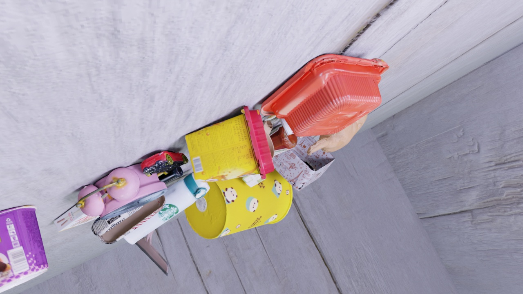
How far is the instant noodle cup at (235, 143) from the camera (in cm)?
61.3
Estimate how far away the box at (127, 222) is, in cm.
81.7
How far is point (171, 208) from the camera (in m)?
0.854
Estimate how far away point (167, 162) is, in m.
0.616
